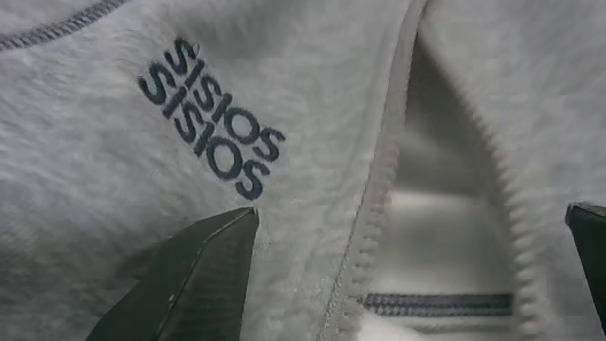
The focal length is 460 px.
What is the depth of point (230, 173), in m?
0.107
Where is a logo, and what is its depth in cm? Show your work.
Pixel: (216, 126)
Edges: (159, 62), (267, 174)
Size in pixels = √((267 - 159)² + (174 - 62)²) = 156 px
True size ≈ 3.6 cm
Distance from the camera = focal length · true size / size in pixels = 460 · 3.6 / 156 = 10.6 cm
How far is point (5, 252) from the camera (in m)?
0.072
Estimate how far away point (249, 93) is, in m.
0.121
